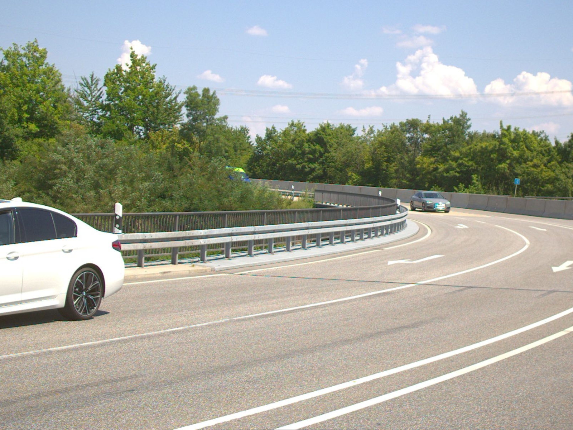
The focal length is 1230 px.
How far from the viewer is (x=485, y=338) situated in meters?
14.5

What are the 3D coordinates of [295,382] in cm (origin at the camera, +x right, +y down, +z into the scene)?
(8, 144, 1066)

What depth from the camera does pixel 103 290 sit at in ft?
50.7

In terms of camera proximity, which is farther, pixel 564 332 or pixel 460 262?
pixel 460 262

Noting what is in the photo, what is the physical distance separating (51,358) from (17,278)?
7.45 feet

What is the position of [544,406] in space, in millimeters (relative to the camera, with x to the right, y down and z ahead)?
(2051, 1510, 9743)

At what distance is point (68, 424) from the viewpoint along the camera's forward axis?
8.51 metres

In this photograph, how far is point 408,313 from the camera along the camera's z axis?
17.5 m

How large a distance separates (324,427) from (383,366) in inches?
132

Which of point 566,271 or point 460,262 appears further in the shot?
point 460,262

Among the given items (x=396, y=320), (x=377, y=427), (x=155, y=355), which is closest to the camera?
(x=377, y=427)

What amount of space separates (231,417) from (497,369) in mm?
3952

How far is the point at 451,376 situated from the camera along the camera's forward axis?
11384mm

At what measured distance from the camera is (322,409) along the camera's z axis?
366 inches

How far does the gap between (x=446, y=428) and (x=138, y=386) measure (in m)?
2.96

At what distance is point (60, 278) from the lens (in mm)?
14694

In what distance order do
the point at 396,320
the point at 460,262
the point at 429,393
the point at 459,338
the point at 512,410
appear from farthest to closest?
the point at 460,262, the point at 396,320, the point at 459,338, the point at 429,393, the point at 512,410

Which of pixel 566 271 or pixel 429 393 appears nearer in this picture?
pixel 429 393

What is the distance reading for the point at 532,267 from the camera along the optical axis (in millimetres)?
28869

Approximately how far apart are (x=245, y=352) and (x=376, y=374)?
6.62 ft

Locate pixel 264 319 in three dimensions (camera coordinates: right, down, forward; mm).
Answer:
(-289, 1389, 16419)

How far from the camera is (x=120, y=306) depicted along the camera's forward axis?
15.7 m

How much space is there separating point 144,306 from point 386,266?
11891mm
